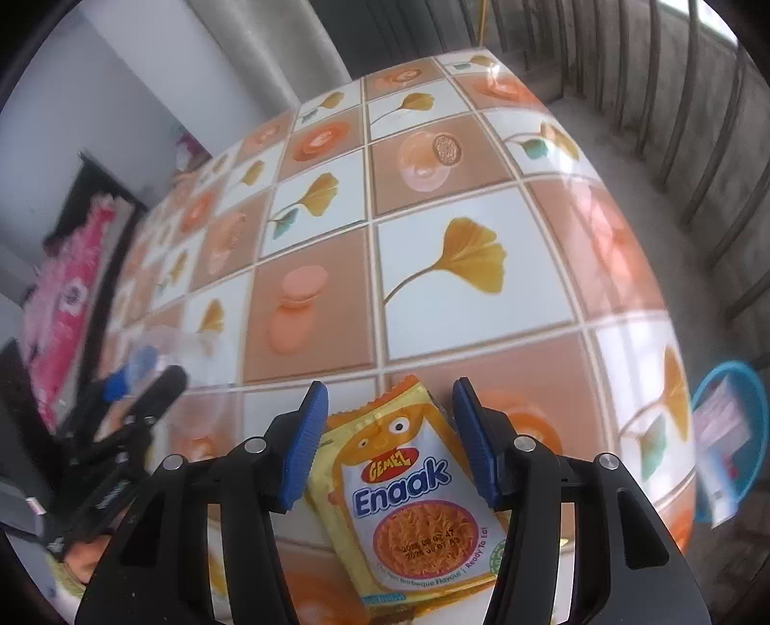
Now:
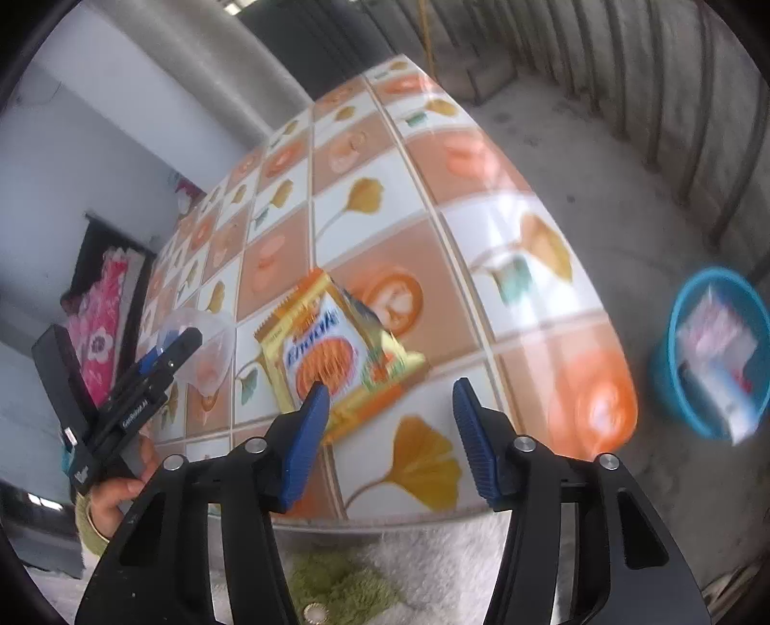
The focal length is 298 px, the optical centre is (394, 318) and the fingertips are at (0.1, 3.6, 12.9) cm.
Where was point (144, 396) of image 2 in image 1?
[121, 478]
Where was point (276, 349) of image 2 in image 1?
[326, 470]
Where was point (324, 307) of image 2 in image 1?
[422, 446]
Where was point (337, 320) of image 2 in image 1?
[446, 474]
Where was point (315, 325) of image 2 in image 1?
[408, 475]
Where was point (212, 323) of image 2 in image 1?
[204, 366]
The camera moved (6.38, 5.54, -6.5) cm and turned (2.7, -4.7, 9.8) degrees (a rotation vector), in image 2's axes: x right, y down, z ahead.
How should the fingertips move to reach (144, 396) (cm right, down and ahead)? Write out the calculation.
Match in image 1: (121, 478)
Lens distortion: too large to triangulate
Depth by eye ≈ 14.4 cm
Right of the camera ≈ -17.1 cm
Down from the camera ≈ 5.4 cm
Offset = (right, down, depth) - fingertips = (-17.1, 5.4, 14.4) - (0.1, 3.6, 12.9) = (-17.2, 1.8, 1.5) cm
Between the fingers? no
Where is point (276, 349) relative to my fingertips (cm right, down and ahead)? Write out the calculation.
Match in image 1: (326, 470)
Lens distortion: too large to triangulate
Depth by eye ≈ 17.5 cm
Right of the camera ≈ -7.3 cm
Down from the camera ≈ 1.9 cm
Offset = (right, down, depth) - fingertips = (-7.3, 1.9, 17.5) - (0.1, 3.6, 12.9) = (-7.4, -1.7, 4.6) cm
Between the fingers? no
